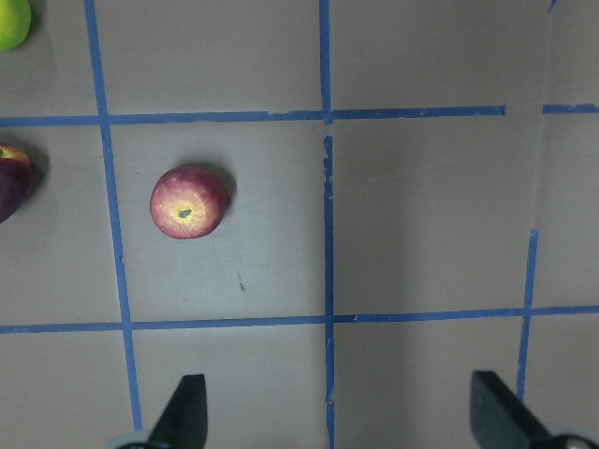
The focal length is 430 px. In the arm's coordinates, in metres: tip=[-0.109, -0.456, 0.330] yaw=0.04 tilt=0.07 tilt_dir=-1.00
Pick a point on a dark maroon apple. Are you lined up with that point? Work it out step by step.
Dark maroon apple: at (15, 167)
Going straight down, the gripper lands at: (304, 225)
Offset right in the picture ≈ -0.287 m
Offset up in the picture ≈ 0.074 m
Picture right, in the arm's axes = (cos(yaw), sin(yaw)) = (cos(0.04), sin(0.04)) = (0.999, 0.040)
Picture up, in the arm's axes = (-sin(yaw), cos(yaw)) = (-0.040, 0.999)
Move = offset right × picture right + offset up × picture up = -0.287 × (0.999, 0.040) + 0.074 × (-0.040, 0.999) = (-0.290, 0.062) m
New position = tip + move = (-0.109, -0.456) + (-0.290, 0.062) = (-0.399, -0.394) m
Distance to move = √((-0.290)² + 0.062²) = 0.297 m
Lined up (within 0.02 m)? 0.297 ≥ 0.02, so no
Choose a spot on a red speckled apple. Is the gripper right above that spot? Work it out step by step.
Red speckled apple: at (190, 200)
Going straight down, the gripper lands at: (304, 225)
Offset right in the picture ≈ -0.112 m
Offset up in the picture ≈ 0.038 m
Picture right, in the arm's axes = (cos(yaw), sin(yaw)) = (cos(0.04), sin(0.04)) = (0.999, 0.040)
Picture up, in the arm's axes = (-sin(yaw), cos(yaw)) = (-0.040, 0.999)
Move = offset right × picture right + offset up × picture up = -0.112 × (0.999, 0.040) + 0.038 × (-0.040, 0.999) = (-0.113, 0.033) m
New position = tip + move = (-0.109, -0.456) + (-0.113, 0.033) = (-0.222, -0.423) m
Distance to move = √((-0.113)² + 0.033²) = 0.118 m
Lined up (within 0.02 m)? 0.118 ≥ 0.02, so no
